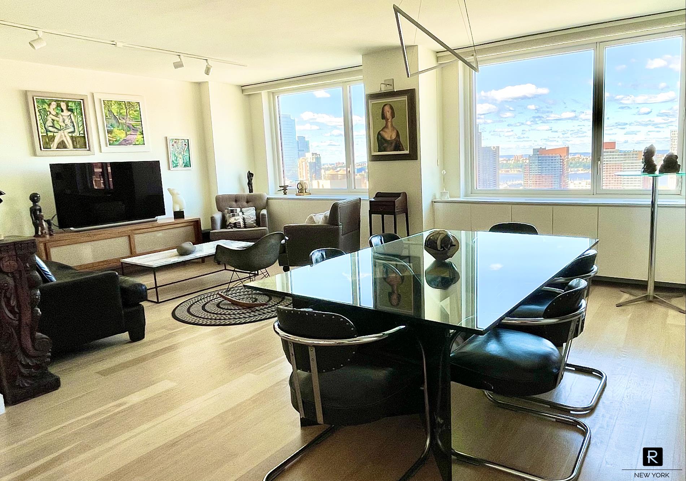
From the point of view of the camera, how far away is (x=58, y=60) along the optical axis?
17.5ft

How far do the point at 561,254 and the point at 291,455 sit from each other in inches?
71.9

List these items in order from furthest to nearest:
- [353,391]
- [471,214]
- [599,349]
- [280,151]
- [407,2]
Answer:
[280,151] > [471,214] > [407,2] > [599,349] > [353,391]

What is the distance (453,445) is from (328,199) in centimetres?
477

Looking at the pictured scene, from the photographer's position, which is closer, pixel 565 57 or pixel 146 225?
pixel 565 57

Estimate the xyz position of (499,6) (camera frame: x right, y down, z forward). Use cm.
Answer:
(129, -194, 404)

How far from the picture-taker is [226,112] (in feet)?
23.9

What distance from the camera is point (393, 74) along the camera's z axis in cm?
551

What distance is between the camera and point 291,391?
1994 millimetres

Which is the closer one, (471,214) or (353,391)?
(353,391)

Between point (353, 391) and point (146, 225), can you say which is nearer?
point (353, 391)

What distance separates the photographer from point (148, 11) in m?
3.89

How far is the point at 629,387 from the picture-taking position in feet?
8.86

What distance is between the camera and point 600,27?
4684 millimetres

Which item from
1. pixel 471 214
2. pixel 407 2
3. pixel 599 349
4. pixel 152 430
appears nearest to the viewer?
pixel 152 430

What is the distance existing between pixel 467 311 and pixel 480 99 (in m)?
4.47

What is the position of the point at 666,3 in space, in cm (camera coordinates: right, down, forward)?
(275, -201, 415)

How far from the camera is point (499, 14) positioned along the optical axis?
4.29 meters

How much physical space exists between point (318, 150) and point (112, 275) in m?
4.22

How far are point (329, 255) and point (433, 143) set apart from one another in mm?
3005

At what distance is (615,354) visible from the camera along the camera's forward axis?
3.16 m

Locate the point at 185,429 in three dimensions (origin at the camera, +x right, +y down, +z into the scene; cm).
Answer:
(-81, 97, 251)

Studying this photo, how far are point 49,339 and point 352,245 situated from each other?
3.41 m
